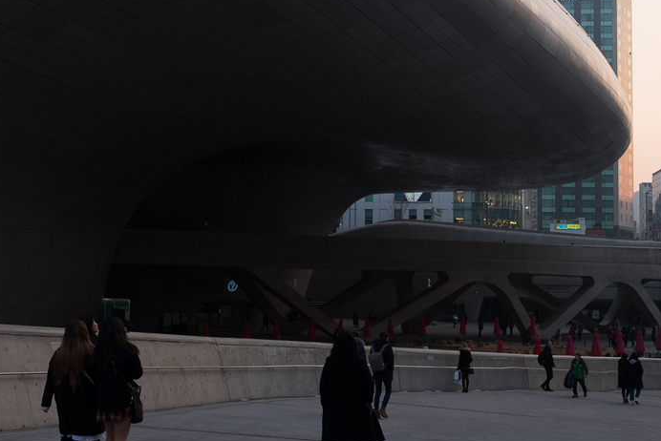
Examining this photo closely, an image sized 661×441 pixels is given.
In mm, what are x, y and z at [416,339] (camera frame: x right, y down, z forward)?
(4447, 6105, 39881)

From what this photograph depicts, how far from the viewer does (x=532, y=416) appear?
45.3 feet

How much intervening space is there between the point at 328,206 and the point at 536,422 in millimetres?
35665

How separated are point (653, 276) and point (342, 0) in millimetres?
34570

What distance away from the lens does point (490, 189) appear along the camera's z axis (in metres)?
47.6

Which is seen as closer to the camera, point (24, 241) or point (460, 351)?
point (460, 351)

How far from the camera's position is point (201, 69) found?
2134cm

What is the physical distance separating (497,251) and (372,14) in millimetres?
26000

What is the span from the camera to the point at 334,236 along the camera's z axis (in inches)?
1586

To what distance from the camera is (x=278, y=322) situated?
3700cm

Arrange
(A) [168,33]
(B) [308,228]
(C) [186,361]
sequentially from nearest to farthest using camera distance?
(C) [186,361] < (A) [168,33] < (B) [308,228]

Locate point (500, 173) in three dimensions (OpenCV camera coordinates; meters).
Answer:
(8.63, -2.42, 39.11)

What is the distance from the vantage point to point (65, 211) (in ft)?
84.7

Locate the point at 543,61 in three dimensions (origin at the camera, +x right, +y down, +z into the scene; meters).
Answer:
(6.30, -4.72, 22.65)

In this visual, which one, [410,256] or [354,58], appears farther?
[410,256]

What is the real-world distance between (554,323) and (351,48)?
89.3 ft

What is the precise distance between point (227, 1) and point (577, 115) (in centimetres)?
1552

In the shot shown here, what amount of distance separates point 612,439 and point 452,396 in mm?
6703

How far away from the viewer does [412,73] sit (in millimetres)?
21641

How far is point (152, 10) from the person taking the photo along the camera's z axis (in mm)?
17373

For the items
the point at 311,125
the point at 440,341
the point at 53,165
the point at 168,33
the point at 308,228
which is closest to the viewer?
the point at 168,33

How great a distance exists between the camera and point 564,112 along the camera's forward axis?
26.8 metres

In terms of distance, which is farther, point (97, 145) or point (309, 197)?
point (309, 197)
